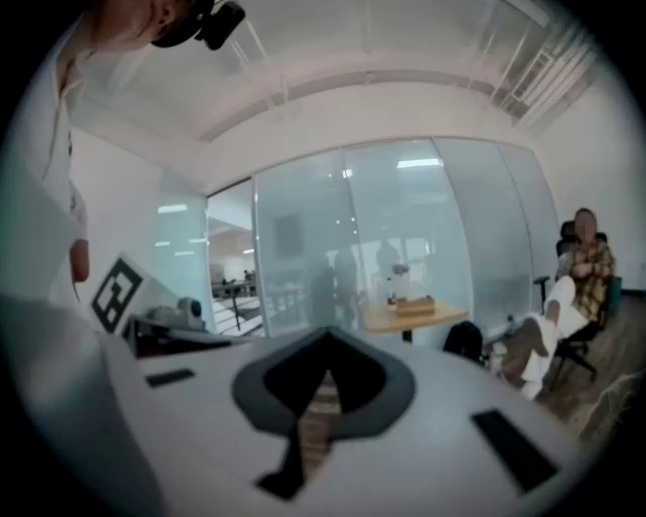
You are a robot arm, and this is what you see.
The camera is separated from the spot at pixel [336, 318] by 1.3 metres.
The spot at pixel [413, 313] is at a depth of 0.8 metres.
Relative to the camera, the holder @ [415, 305] sits at a depth of 0.8 metres.
Along the camera's viewing axis, the spot at pixel [272, 141] is 1.7 metres out.
From where the picture was taken, the spot at pixel [210, 240] is about 1.9 metres away.
